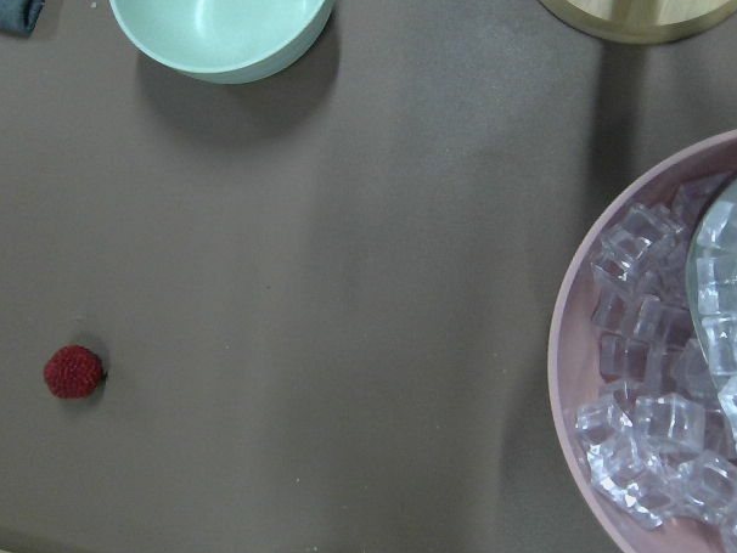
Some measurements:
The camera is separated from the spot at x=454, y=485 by 0.32 meters.
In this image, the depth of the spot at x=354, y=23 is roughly 0.35 meters.
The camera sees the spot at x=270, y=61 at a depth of 0.32 meters.
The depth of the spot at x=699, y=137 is 0.32 meters.
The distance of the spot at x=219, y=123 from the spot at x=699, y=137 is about 0.29 meters.
